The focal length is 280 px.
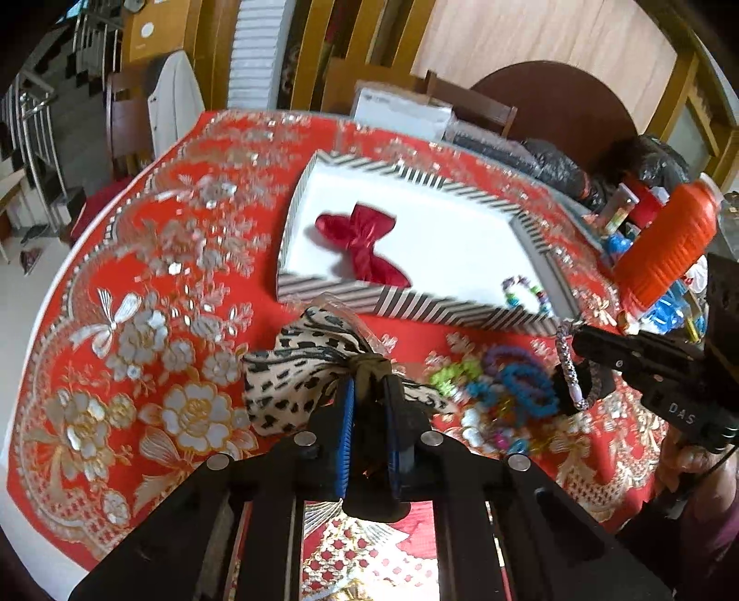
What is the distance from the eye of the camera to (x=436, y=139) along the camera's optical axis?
2.234 feet

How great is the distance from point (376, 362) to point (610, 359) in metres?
0.154

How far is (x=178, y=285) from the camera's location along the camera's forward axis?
0.206 meters

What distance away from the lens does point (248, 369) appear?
5.53 inches

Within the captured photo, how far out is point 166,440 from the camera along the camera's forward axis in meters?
0.136

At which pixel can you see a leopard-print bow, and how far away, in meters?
(296, 375), 0.142 meters

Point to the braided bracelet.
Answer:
[566, 365]

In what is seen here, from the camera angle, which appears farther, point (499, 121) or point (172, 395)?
point (499, 121)

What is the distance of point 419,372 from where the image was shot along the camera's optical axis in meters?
0.216

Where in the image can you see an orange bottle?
[665,250]

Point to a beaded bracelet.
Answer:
(522,282)

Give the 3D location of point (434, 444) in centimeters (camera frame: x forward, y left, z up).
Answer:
(7.7, -1.9, -4.0)

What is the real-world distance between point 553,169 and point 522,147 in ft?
0.472

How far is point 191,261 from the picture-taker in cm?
22.4

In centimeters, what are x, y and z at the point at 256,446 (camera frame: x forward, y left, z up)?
(15.4, 7.2, -8.5)

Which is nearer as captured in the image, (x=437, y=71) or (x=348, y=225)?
(x=348, y=225)

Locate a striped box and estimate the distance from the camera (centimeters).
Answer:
(416, 305), 22.4 centimeters

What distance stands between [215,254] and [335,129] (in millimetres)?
409

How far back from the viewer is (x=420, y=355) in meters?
0.226

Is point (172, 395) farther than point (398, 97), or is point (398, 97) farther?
point (398, 97)

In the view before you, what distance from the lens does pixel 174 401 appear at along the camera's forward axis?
0.500 feet

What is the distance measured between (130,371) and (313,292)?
159 mm

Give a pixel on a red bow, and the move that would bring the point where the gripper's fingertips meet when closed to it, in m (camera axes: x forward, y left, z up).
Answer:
[365, 245], offset (0.123, 0.004, 0.094)
